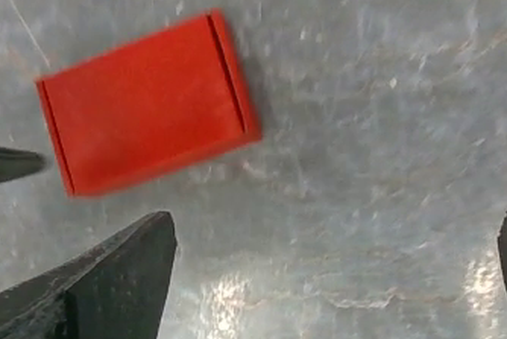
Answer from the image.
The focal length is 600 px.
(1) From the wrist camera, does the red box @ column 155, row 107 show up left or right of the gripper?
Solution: Left.
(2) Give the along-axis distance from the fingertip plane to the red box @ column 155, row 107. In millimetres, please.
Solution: 177 millimetres.
